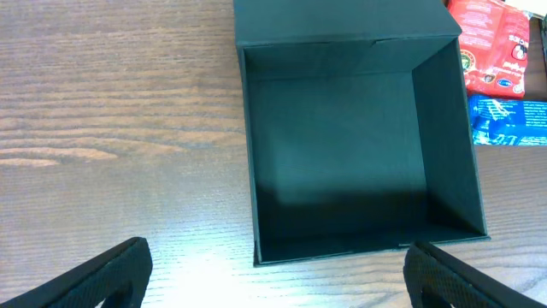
> how much left or right till im lined up with the blue packet
[A] 242 millimeters to the right [B] 242 millimeters to the left
A
> fingertips to the blue packet, forward component along the gripper's pointing direction only?
[A] 201 millimeters [B] 399 millimeters [C] 101 millimeters
A
